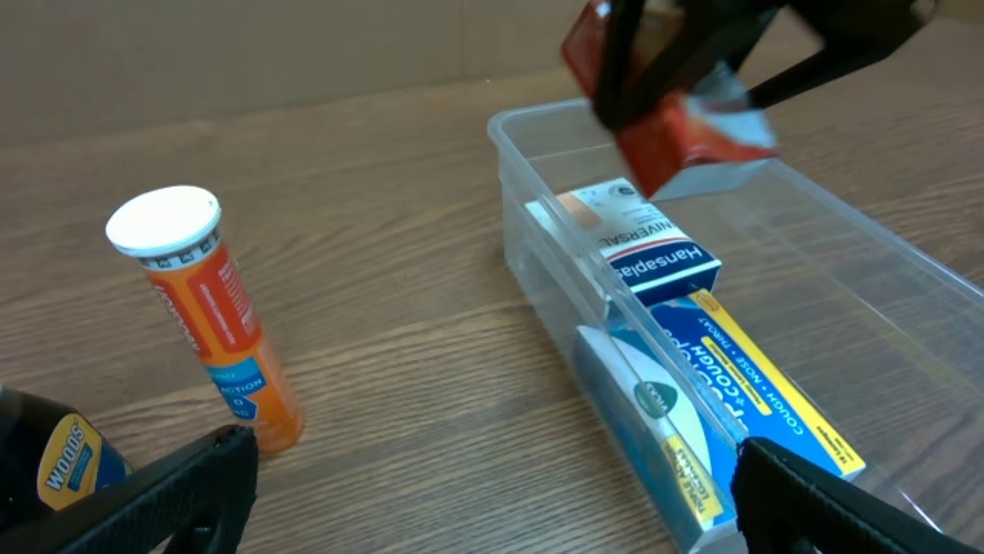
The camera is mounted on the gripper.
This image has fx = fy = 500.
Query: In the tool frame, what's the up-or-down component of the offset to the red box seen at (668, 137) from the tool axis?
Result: Jog 3.8 centimeters up.
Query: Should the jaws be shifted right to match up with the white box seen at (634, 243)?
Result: yes
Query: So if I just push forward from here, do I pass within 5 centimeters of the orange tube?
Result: no
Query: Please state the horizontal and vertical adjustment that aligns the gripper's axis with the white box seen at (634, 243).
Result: It's 8.3 centimeters right and 3.9 centimeters down.
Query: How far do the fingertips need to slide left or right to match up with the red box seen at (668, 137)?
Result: 6.5 centimeters right, roughly.
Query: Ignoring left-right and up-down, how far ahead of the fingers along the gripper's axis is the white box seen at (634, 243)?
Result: Looks like 20.2 centimeters.
